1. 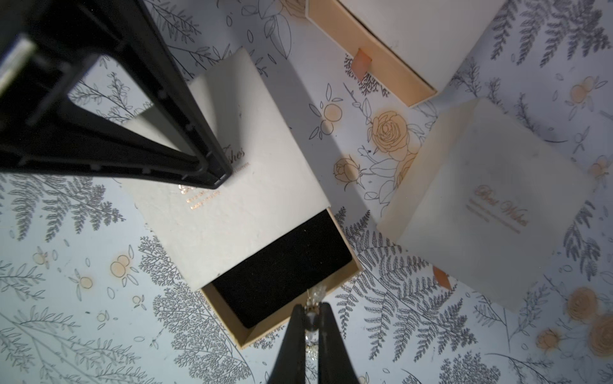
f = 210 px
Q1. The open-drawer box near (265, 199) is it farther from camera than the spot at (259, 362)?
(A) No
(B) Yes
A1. A

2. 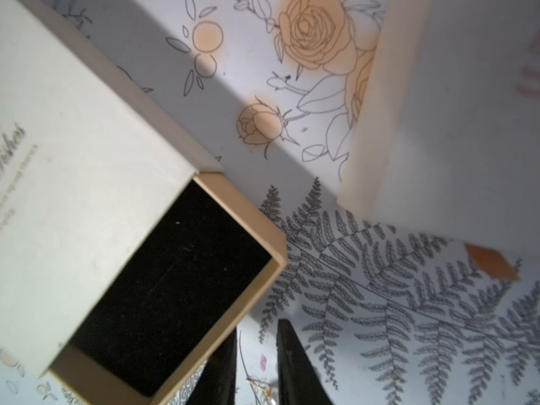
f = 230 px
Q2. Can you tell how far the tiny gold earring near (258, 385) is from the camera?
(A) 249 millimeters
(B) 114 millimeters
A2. B

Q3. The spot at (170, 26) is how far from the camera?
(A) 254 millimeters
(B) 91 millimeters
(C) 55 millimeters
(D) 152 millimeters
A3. B

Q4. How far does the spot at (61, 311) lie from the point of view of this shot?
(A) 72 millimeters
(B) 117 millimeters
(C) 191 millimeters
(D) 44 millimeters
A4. A

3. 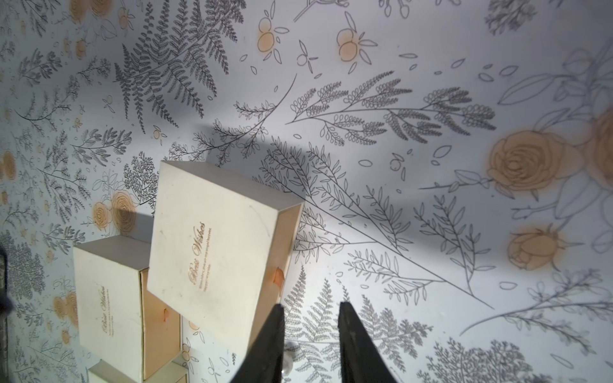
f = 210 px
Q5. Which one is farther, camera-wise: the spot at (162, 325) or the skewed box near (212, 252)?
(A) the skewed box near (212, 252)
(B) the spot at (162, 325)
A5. B

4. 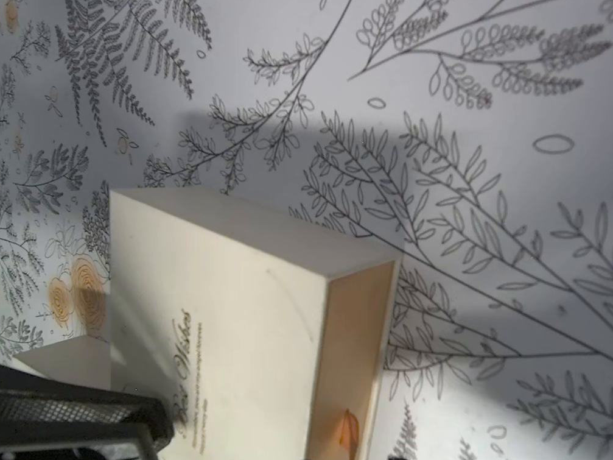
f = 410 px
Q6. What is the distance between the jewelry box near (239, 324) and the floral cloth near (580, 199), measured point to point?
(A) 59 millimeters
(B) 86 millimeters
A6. B

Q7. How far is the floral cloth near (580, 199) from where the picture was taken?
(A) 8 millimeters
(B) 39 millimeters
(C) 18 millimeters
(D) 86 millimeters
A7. D

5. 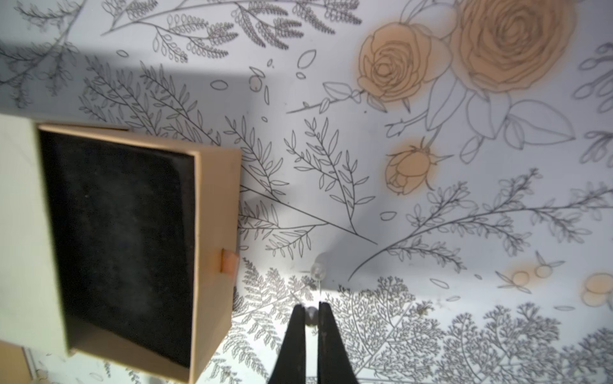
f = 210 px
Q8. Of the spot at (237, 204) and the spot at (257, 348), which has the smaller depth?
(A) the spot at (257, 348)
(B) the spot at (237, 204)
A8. B

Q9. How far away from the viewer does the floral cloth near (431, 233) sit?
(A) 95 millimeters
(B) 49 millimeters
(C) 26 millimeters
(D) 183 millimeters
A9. A

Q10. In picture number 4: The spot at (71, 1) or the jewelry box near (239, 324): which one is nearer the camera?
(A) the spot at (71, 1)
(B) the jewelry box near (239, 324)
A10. B

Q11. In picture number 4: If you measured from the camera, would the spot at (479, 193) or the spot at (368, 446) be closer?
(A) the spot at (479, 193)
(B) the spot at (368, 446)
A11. A

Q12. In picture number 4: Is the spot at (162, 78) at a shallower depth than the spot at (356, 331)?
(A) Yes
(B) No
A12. B

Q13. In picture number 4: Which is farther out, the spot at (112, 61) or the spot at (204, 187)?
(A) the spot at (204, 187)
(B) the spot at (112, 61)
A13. B

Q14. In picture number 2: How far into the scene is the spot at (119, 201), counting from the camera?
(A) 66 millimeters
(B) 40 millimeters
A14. A

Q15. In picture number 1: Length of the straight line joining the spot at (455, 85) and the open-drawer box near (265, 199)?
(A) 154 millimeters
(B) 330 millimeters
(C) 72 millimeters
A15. A

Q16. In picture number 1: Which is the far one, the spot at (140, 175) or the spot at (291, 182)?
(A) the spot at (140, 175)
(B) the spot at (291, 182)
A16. B

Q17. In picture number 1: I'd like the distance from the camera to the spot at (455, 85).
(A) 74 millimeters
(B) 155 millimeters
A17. B

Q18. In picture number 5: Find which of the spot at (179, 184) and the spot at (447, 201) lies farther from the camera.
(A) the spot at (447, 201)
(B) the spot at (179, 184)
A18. A

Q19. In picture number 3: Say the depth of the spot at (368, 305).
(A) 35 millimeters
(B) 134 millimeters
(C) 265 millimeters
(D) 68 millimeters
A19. B

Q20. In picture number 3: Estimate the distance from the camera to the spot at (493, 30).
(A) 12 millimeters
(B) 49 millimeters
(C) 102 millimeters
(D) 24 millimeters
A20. C

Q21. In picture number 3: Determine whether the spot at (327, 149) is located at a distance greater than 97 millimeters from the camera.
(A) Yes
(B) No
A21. A

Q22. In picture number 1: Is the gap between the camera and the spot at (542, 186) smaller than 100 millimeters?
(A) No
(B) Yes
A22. A

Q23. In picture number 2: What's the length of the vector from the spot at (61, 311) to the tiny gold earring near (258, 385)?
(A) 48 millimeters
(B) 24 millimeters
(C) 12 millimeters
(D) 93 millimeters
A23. D

